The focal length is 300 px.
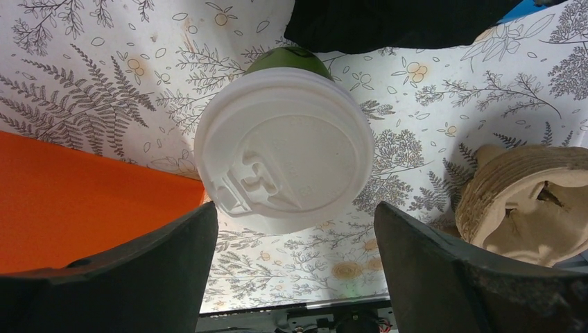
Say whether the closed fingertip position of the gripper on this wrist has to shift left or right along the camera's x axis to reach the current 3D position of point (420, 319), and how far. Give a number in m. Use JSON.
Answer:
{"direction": "right", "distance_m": 0.040}

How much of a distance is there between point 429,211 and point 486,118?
11.3 cm

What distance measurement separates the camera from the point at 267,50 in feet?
0.735

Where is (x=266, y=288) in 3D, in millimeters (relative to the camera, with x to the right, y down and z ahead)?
(-41, 162, 409)

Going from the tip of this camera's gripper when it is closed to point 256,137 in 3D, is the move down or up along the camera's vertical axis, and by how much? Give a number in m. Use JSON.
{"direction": "up", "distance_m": 0.033}

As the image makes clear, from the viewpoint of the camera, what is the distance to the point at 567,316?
4.7 centimetres

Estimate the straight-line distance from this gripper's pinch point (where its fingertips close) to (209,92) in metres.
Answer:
0.143

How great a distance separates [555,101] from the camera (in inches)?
9.78

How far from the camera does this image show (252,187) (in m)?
0.149

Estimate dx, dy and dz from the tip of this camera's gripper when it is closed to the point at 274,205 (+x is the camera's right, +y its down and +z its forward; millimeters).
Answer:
(-11, 0, 7)

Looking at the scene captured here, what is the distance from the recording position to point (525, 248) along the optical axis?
258 mm

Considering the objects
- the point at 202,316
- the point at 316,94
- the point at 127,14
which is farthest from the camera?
the point at 202,316

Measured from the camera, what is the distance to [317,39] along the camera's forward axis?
193mm

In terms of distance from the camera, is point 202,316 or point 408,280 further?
point 202,316

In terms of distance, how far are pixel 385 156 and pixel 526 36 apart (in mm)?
137

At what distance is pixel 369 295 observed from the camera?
0.421m

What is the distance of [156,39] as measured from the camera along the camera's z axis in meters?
0.219

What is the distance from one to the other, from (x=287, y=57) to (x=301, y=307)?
1.213 feet

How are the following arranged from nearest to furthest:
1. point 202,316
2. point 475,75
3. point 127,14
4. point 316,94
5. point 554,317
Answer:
point 554,317 → point 316,94 → point 127,14 → point 475,75 → point 202,316

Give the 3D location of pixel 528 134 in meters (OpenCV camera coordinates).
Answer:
(0.209, -0.032, 0.267)

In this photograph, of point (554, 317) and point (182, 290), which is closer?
point (554, 317)

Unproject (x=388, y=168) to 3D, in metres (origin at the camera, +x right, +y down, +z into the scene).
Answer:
(0.088, -0.002, 0.289)

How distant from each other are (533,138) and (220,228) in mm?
323

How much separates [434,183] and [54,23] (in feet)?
1.131

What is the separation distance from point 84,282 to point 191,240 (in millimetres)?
56

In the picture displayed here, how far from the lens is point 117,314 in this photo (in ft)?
0.220

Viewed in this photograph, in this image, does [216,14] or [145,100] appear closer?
[216,14]
